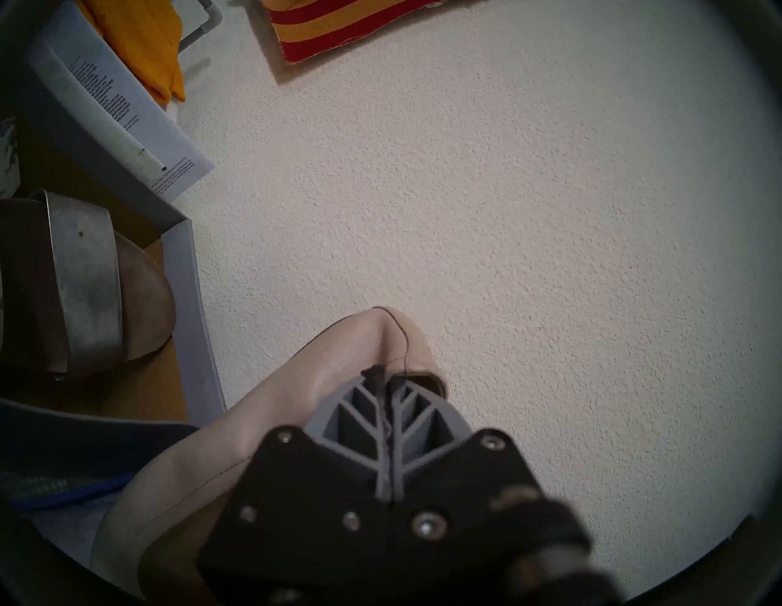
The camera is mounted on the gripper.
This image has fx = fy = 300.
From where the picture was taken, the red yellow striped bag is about 32.9cm away.
